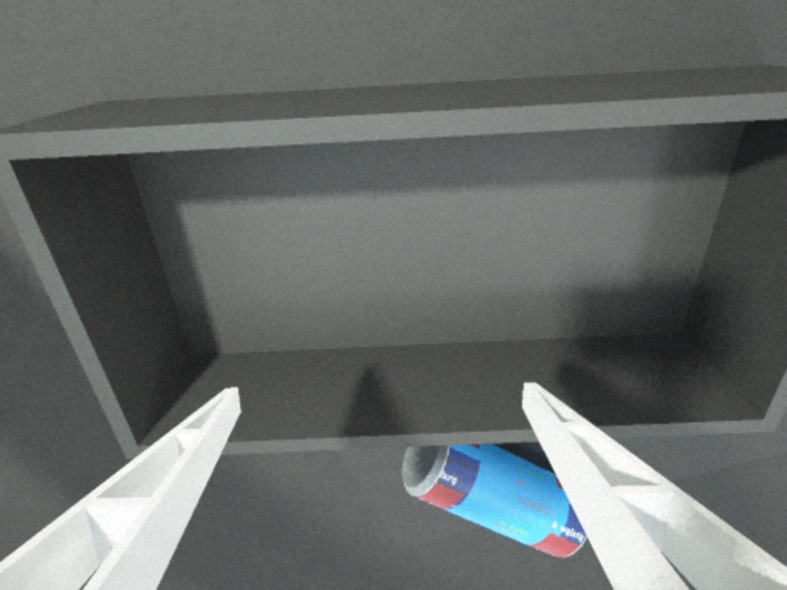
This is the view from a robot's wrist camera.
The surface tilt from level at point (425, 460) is 90°.
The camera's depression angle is 60°.
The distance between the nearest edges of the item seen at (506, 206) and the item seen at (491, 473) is 5.0 cm.
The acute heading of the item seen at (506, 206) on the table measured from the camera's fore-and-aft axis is 88°.
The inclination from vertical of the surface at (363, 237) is 90°.
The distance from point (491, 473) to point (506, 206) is 17.4 cm.
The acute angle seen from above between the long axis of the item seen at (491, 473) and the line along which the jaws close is 33°.
